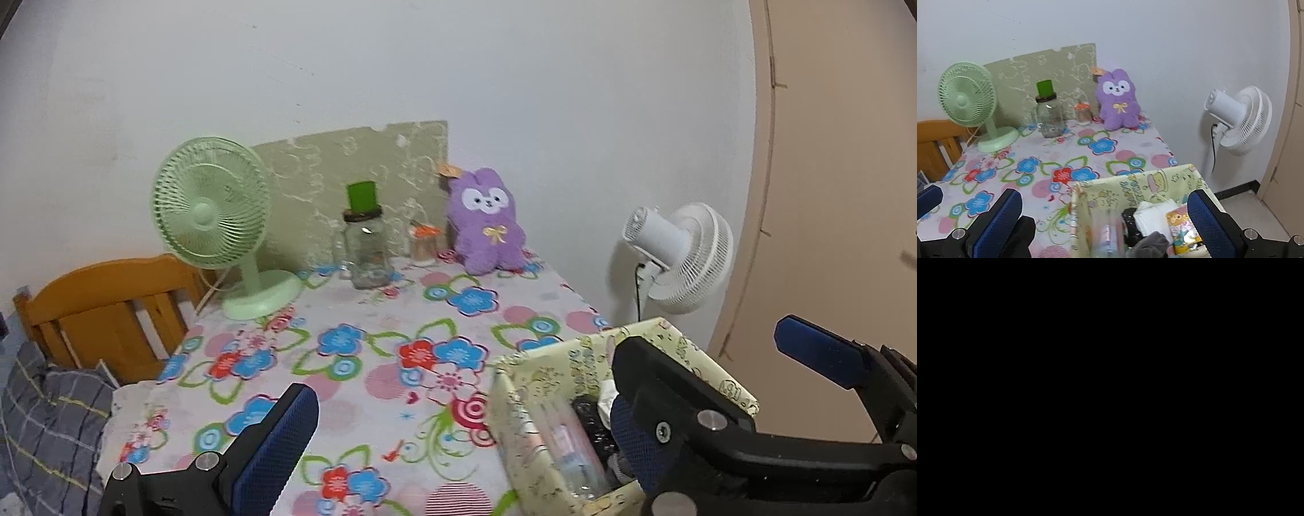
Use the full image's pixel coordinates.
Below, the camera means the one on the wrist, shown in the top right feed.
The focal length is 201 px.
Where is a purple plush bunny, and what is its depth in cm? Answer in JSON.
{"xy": [1118, 99], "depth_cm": 63.7}
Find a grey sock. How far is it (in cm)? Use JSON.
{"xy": [1147, 246], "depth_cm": 20.1}
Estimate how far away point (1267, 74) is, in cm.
74.1
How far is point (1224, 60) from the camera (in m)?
0.712
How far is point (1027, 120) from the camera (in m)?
0.769
